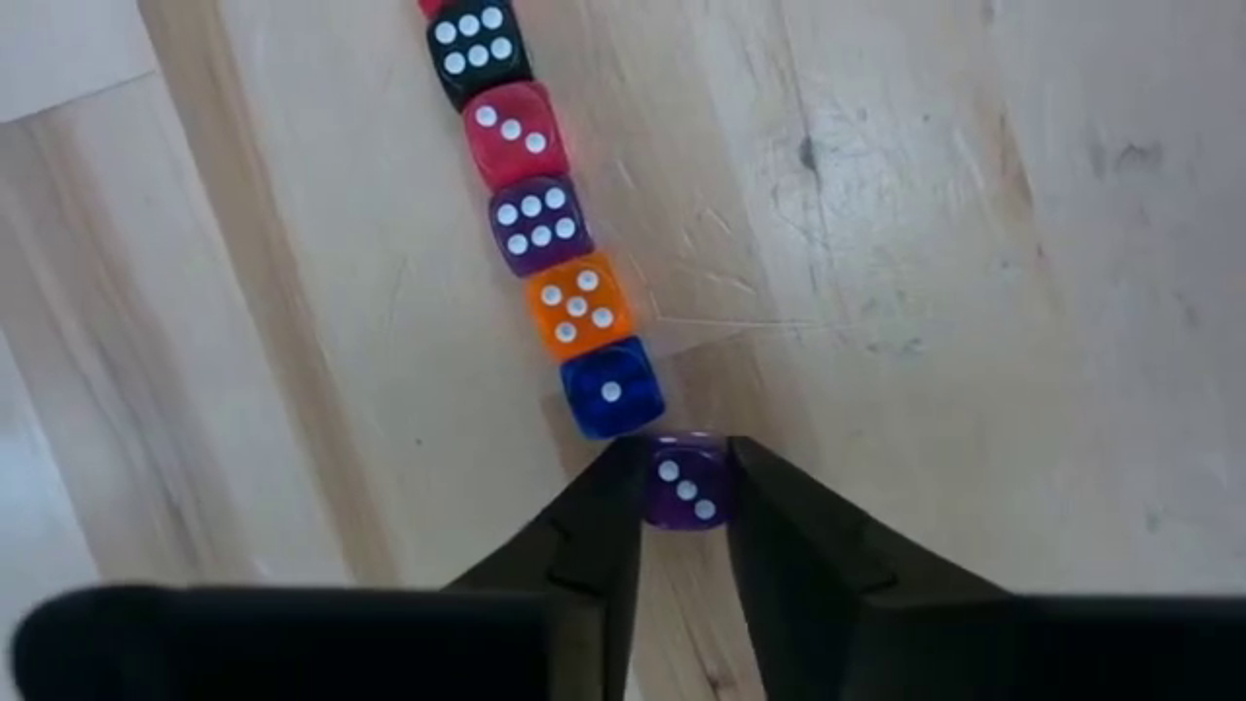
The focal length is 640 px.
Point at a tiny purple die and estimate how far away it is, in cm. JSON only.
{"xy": [542, 240], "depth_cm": 9.6}
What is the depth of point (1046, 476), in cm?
10.9
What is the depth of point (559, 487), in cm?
11.2
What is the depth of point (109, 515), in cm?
11.5
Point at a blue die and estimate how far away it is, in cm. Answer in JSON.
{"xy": [612, 388], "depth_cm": 9.8}
